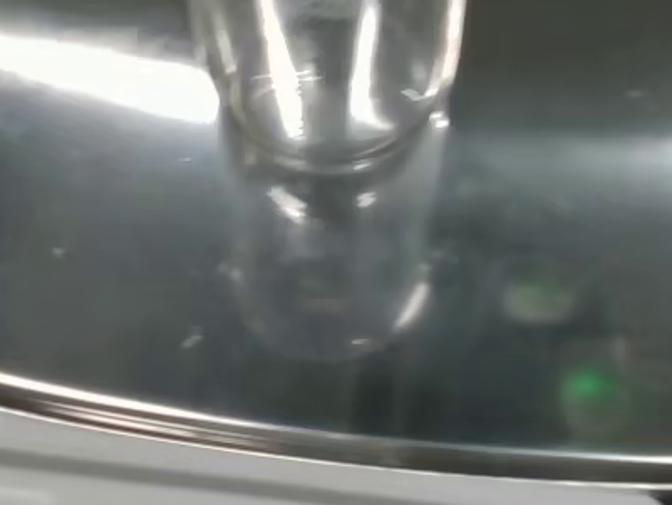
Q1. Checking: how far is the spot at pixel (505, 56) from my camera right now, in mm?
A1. The spot at pixel (505, 56) sits about 223 millimeters away.

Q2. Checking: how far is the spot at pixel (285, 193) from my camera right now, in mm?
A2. The spot at pixel (285, 193) sits about 208 millimeters away.

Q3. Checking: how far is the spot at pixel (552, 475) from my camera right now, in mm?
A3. The spot at pixel (552, 475) sits about 172 millimeters away.

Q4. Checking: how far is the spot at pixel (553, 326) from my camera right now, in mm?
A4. The spot at pixel (553, 326) sits about 192 millimeters away.

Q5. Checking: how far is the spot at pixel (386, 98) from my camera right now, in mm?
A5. The spot at pixel (386, 98) sits about 217 millimeters away.

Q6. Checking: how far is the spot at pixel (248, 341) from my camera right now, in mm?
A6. The spot at pixel (248, 341) sits about 192 millimeters away.

